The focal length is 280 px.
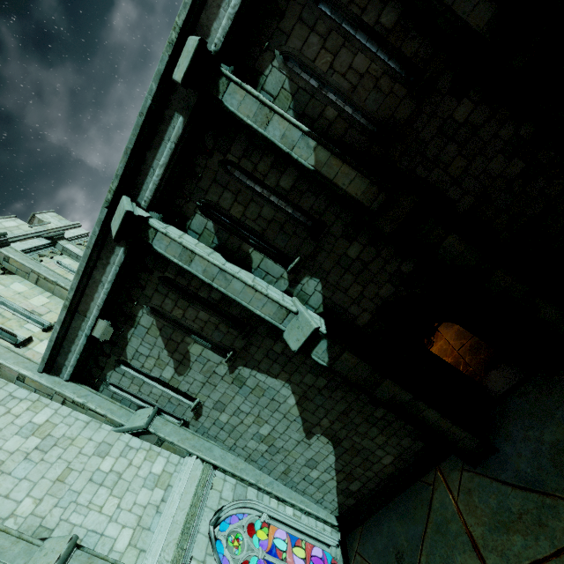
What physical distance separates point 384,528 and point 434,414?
163 inches

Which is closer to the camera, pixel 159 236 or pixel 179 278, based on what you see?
pixel 159 236

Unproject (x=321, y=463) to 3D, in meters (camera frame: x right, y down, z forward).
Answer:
(1.17, 5.42, 8.41)

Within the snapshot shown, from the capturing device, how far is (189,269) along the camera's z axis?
627 cm

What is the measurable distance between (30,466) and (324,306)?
7681 mm

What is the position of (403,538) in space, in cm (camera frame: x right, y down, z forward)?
(313, 662, 729)

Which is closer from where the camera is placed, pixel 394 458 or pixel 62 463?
pixel 62 463

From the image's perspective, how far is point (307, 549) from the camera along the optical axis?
27.8 feet

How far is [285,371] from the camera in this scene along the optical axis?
7.57 m

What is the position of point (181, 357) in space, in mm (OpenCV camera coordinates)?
(-2762, 2062, 7719)

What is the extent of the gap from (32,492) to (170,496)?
2931mm

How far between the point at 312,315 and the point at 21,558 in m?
7.05

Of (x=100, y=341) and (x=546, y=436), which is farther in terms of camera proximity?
(x=100, y=341)

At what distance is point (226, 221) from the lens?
6.54 metres

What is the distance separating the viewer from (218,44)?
5.00m

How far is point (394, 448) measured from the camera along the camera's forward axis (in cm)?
790

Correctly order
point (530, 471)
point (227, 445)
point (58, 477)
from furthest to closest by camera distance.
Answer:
point (227, 445) > point (58, 477) > point (530, 471)

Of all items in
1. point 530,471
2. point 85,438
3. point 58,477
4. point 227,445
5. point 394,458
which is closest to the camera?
point 530,471

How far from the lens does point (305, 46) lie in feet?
16.9

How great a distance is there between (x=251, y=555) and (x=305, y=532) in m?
1.89

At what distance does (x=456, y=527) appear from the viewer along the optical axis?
252 inches

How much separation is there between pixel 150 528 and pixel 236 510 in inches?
93.8

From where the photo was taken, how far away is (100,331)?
24.1 feet
